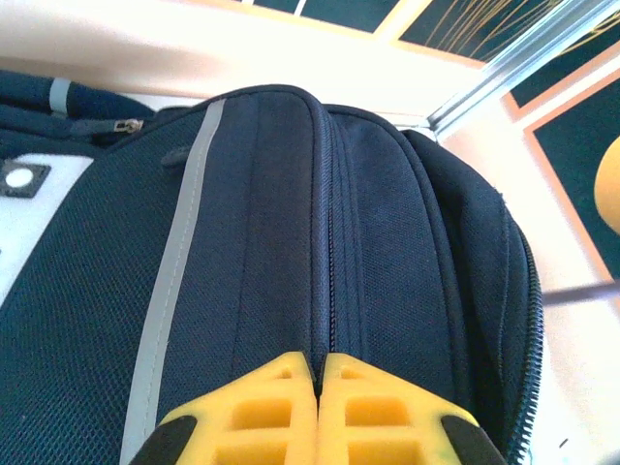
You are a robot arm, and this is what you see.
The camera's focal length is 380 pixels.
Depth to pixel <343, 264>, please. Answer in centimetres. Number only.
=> 11.6
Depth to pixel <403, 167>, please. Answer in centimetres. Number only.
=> 14.8
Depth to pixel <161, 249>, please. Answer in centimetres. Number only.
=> 15.2
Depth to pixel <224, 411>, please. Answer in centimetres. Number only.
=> 6.5
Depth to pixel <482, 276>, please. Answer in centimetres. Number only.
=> 12.0
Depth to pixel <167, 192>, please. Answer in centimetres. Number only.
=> 16.6
